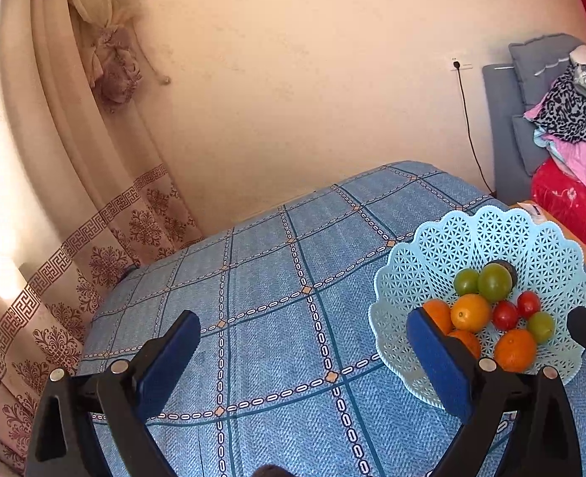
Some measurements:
the spot at (449,158) or the spot at (299,29) nearer camera: spot at (299,29)
proximity winner the spot at (411,400) vs the spot at (333,233): spot at (411,400)
depth to the spot at (189,30) (inches): 30
range to the spot at (229,36) (inches): 32
point-to-point distance the spot at (299,29)–the spot at (333,233) (inches): 38
distance from camera to the spot at (426,127) (inches): 42
